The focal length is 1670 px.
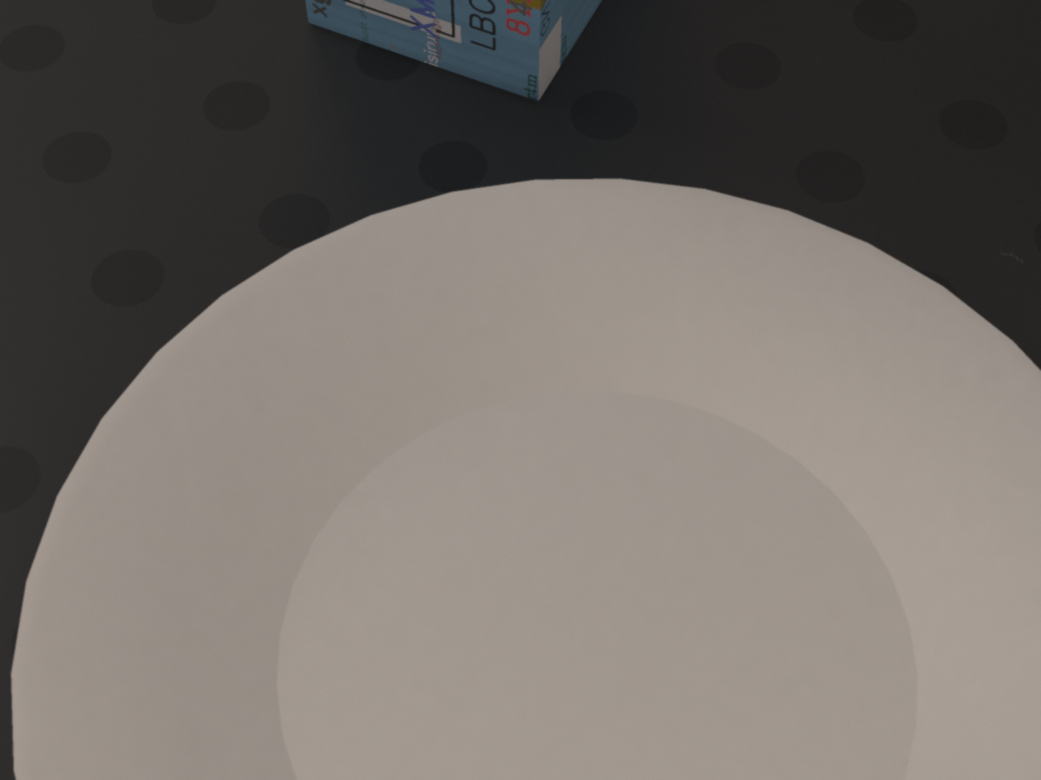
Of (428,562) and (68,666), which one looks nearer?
(68,666)

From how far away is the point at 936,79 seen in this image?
424 mm

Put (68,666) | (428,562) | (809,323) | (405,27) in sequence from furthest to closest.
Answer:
1. (405,27)
2. (809,323)
3. (428,562)
4. (68,666)

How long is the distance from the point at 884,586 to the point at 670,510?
0.046 m

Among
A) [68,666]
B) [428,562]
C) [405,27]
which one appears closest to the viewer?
[68,666]

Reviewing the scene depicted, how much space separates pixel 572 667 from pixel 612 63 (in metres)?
0.170

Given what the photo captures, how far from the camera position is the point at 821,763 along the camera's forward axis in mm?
317

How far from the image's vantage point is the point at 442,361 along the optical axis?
1.193ft

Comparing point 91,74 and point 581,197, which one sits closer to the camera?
point 581,197

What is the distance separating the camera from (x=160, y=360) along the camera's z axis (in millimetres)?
349

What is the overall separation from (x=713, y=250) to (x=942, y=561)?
8.5 cm

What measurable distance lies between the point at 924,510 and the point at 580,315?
0.085 meters

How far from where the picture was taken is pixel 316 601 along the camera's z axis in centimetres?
33.6

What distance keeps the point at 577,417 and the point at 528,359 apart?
0.057 feet

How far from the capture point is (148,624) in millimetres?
323

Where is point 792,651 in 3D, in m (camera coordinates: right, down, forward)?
(0.054, 0.052, 0.330)

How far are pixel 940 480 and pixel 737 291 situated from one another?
6.1 centimetres

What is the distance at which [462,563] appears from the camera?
341 mm

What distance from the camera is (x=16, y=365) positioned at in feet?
1.223

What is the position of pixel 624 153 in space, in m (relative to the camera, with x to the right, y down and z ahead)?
(0.025, -0.058, 0.409)

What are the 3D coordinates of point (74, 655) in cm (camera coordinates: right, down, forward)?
(-8.4, 5.0, 31.4)

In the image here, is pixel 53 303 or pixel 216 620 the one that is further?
pixel 53 303

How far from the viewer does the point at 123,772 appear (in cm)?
30.4
